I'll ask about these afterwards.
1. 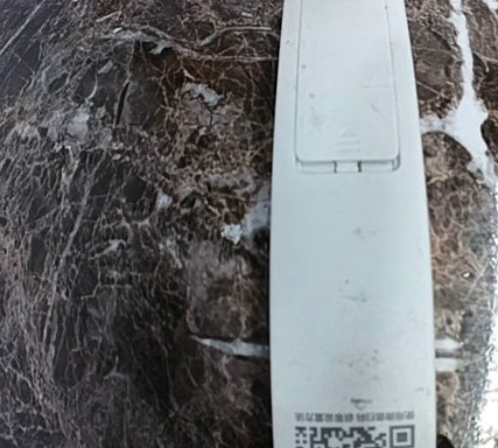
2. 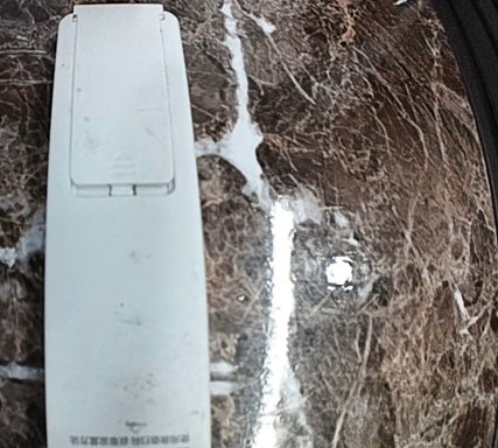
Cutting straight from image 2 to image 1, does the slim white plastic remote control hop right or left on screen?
right
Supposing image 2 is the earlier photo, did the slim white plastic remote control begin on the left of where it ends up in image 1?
yes
